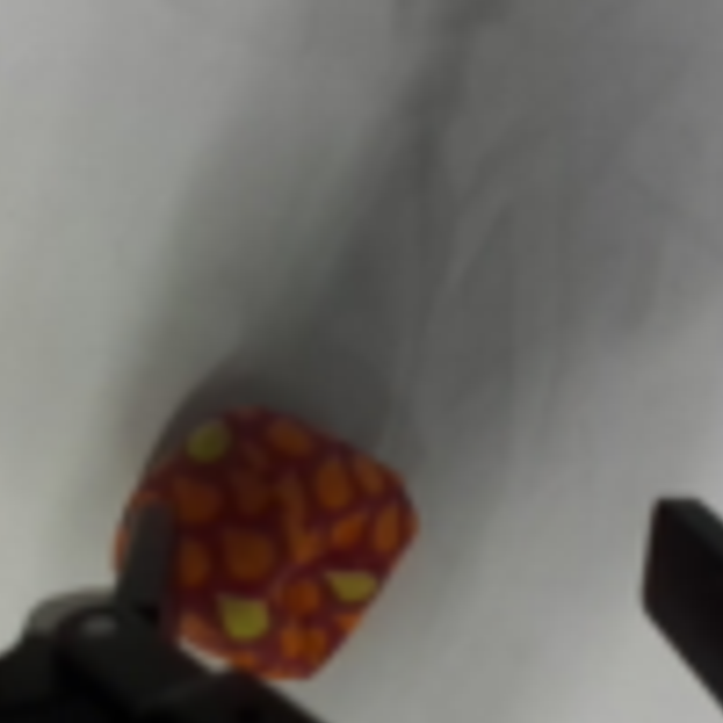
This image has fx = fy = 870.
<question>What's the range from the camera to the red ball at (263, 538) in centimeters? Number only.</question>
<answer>18.1</answer>
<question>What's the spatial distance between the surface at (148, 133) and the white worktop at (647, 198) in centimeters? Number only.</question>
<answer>12.5</answer>
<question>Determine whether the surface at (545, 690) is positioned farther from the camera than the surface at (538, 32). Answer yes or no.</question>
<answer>Yes.</answer>
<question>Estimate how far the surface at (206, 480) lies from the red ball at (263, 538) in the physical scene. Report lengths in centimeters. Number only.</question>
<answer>1.8</answer>
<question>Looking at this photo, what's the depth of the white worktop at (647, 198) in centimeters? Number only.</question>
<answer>23.1</answer>
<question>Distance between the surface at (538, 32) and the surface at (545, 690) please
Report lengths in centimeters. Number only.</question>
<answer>18.4</answer>
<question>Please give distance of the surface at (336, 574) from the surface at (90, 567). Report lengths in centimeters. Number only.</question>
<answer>8.1</answer>
